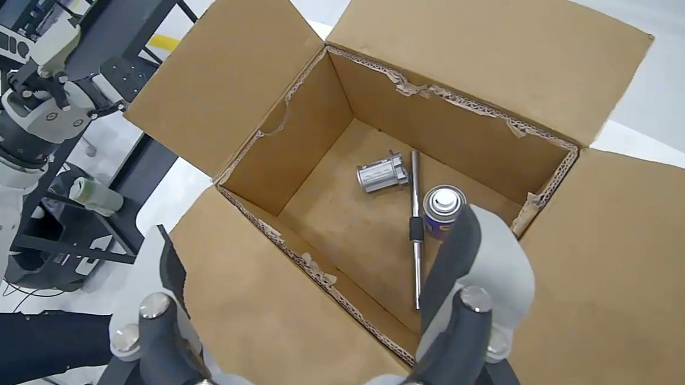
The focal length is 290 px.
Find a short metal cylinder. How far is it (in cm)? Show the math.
Position in the image: (378, 175)
Edges: (359, 183), (404, 167)
Size in pixels = √((404 − 359)² + (183 − 167)²) = 48 px
True size ≈ 6.8 cm
Distance from the camera = focal length × true size ÷ size in pixels = 290 × 6.8 ÷ 48 = 41.1 cm
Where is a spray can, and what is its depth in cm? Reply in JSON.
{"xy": [442, 212], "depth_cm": 32.0}
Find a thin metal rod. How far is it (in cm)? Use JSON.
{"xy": [415, 215], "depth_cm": 40.6}
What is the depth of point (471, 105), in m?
0.28
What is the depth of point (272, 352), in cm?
26.2
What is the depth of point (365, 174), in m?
0.42
